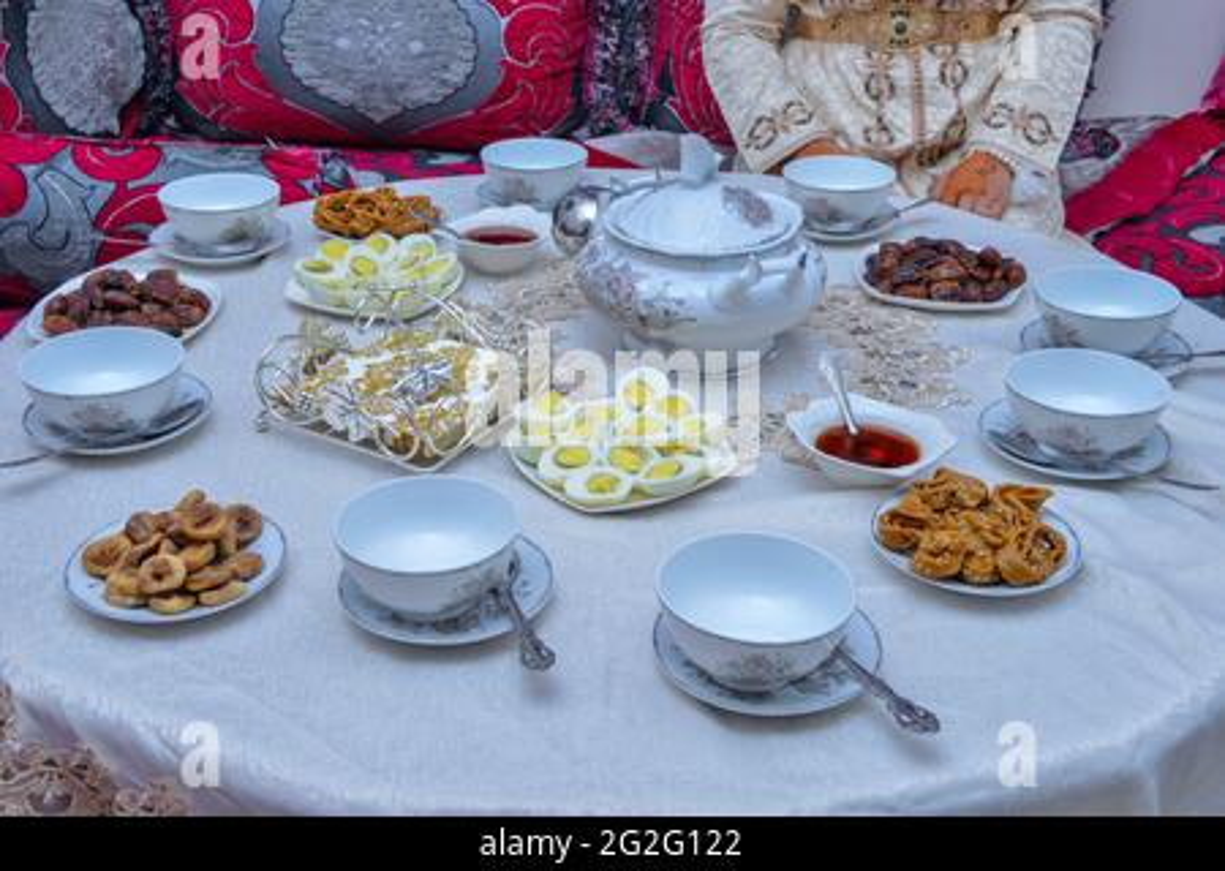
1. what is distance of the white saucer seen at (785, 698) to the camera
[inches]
58.5 in.
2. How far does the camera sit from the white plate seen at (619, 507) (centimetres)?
169.7 cm.
